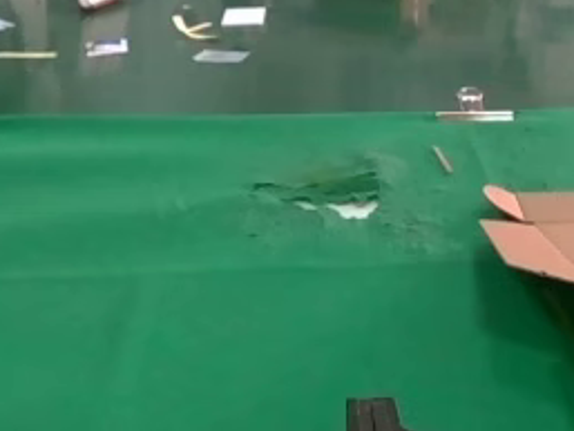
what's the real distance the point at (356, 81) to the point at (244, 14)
2.7 ft.

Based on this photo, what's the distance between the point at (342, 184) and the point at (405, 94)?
7.1 ft.

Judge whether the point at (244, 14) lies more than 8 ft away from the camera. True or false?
True.

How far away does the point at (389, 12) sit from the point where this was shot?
11.5 ft.

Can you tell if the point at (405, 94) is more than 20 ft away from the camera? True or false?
False.

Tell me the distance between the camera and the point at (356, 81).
9.5 ft.

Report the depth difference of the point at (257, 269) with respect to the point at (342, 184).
-0.3 ft.

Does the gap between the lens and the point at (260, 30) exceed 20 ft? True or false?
False.

